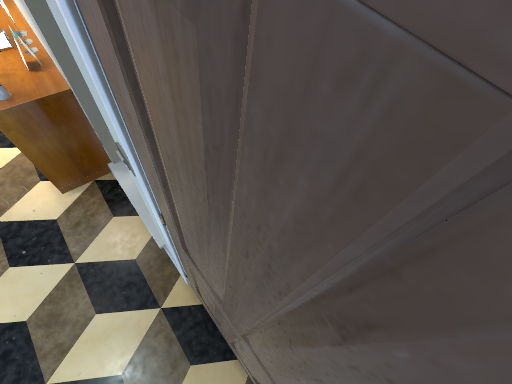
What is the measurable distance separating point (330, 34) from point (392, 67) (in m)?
0.023

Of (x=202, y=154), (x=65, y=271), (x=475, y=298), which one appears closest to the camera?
(x=475, y=298)

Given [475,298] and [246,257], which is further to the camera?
[246,257]

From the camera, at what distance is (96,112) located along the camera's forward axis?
1.614 m

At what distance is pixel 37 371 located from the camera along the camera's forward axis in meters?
1.470

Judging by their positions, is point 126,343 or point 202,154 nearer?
point 202,154

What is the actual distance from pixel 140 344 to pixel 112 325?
0.691 feet

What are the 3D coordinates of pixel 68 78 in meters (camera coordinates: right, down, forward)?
(-0.969, -0.586, 1.381)

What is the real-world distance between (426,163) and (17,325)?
7.286ft

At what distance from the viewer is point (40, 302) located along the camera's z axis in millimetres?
1640

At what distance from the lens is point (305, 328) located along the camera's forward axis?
0.928 feet

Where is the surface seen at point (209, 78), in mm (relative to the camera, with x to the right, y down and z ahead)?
(-31, -75, 176)

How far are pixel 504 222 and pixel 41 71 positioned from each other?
6.828ft

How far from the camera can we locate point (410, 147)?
8.3cm

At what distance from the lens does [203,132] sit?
0.227 metres

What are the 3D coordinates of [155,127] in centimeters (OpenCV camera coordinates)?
(-13.5, -8.6, 35.8)

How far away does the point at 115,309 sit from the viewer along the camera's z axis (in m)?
1.670

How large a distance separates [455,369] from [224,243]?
0.314 meters

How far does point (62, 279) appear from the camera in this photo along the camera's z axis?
5.643 feet

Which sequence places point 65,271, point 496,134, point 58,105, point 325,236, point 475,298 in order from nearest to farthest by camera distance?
point 496,134, point 475,298, point 325,236, point 58,105, point 65,271

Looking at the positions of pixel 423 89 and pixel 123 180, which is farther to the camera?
pixel 123 180

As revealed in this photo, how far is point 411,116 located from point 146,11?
20.7 centimetres

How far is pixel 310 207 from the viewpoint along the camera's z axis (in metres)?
0.145
